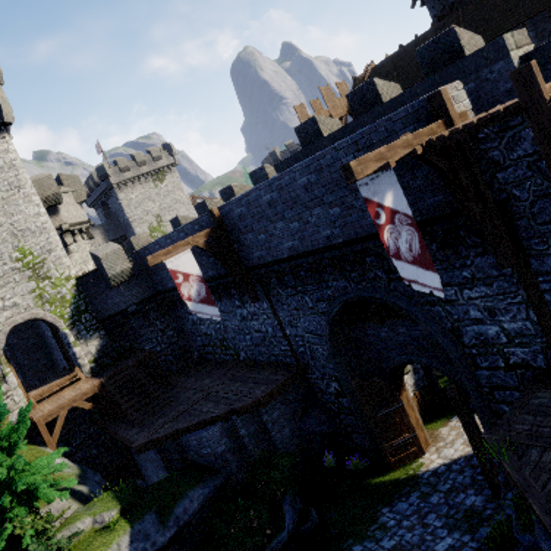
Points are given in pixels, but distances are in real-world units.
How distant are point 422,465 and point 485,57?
1295cm

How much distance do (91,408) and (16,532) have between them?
8000 mm

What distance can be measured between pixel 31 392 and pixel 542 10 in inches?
1439

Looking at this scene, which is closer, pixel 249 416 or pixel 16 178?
pixel 249 416

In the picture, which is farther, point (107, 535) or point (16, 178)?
point (16, 178)

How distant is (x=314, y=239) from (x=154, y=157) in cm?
5236

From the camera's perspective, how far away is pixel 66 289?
23997 mm

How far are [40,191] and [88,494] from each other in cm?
1773

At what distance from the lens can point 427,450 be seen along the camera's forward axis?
17.5 metres

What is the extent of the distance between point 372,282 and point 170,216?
52.3 metres

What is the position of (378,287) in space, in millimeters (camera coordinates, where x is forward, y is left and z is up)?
(14243, -3000, -317)

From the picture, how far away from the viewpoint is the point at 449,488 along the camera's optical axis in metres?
15.4

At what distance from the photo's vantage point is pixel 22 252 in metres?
22.9

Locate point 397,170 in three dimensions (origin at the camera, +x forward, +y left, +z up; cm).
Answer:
(1142, -289, 256)

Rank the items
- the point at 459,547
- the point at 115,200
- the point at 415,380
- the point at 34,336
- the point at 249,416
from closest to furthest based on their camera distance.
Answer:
1. the point at 459,547
2. the point at 249,416
3. the point at 415,380
4. the point at 34,336
5. the point at 115,200

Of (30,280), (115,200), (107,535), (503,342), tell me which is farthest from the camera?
(115,200)

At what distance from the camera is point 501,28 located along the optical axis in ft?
101

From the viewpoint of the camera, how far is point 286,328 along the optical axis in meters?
18.7

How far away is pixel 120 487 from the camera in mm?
16183

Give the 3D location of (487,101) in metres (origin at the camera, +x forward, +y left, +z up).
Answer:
(12.83, -5.63, 4.71)

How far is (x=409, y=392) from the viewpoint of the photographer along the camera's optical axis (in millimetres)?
19187

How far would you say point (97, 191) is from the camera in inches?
2416

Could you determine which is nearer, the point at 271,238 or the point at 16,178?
the point at 271,238
